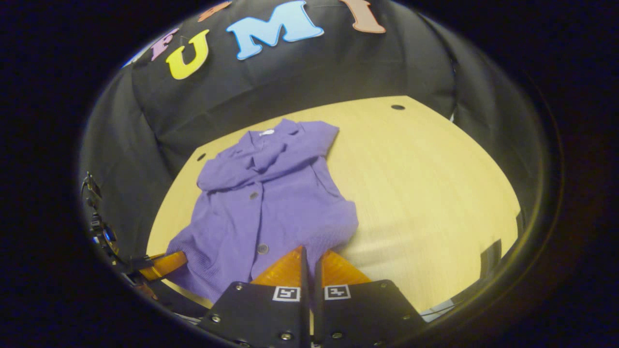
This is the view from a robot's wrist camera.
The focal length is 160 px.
[request] what depth is the spot at pixel [214, 83] at
Answer in a sentence.
[reply] From the viewpoint of this photo, the spot at pixel [214, 83] is 45.4 cm away.
[request] Where along the depth axis is the spot at pixel [395, 216], counting from the camera? Answer in a sentence.
[reply] From where the picture was taken, the spot at pixel [395, 216] is about 21.6 cm away.
[request] How far back is the spot at pixel [324, 117] relative to the spot at pixel [208, 267], as seen by the camera? Answer in a sentence.
[reply] Compared with the spot at pixel [208, 267], the spot at pixel [324, 117] is farther from the lens by 31.3 cm.
[request] What depth would a depth sensor at the camera report for the spot at pixel [302, 63]? Answer in a sentence.
[reply] The spot at pixel [302, 63] lies at roughly 42.1 cm from the camera.
[request] camera to the spot at pixel [316, 175] distance pls
Answer in a sentence.
[reply] In camera coordinates, the spot at pixel [316, 175] has a depth of 29.7 cm.
